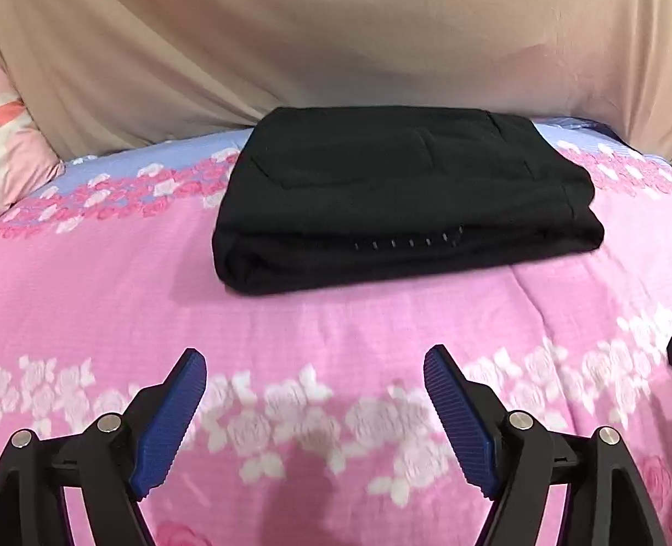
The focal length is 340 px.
Query: From the camera's point of view, is the point at x=242, y=239 or the point at x=330, y=85 farther away?
Result: point at x=330, y=85
Query: From the camera, how far is the point at x=209, y=21 (centimetres)?
Result: 29.2
Query: Find the real distance, not the image one, between the point at x=209, y=21 and the point at x=350, y=350. Answer in centimetres.
Result: 38.3
